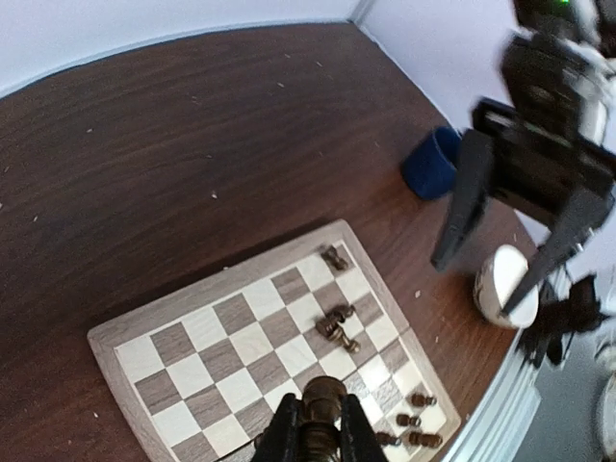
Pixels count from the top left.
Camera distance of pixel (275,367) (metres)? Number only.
0.269

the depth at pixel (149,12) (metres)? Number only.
0.358

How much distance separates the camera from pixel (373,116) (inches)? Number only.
20.0

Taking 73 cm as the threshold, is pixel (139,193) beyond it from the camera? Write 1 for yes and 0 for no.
0

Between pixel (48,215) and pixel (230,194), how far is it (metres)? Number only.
0.203

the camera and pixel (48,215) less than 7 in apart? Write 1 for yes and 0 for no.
0

